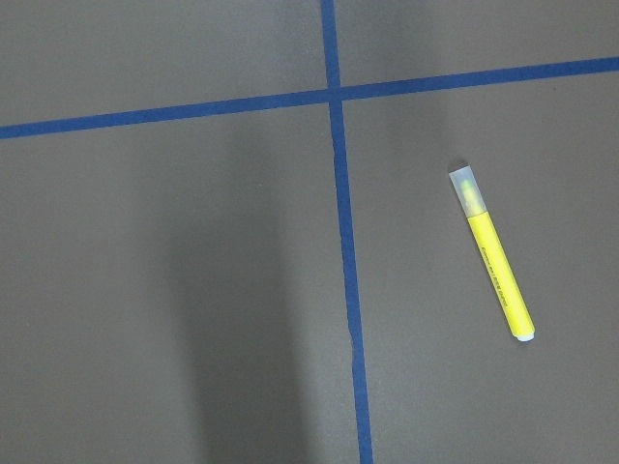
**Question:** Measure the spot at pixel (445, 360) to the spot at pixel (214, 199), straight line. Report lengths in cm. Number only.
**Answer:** 21.7

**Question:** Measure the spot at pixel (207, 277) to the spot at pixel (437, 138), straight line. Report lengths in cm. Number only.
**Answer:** 20.7

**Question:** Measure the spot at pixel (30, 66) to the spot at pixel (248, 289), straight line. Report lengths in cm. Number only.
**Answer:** 25.0

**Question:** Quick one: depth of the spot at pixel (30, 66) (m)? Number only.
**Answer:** 0.356

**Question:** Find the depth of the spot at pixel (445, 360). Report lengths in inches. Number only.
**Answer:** 13.4

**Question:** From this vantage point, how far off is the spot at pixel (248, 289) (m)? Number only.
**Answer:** 0.351

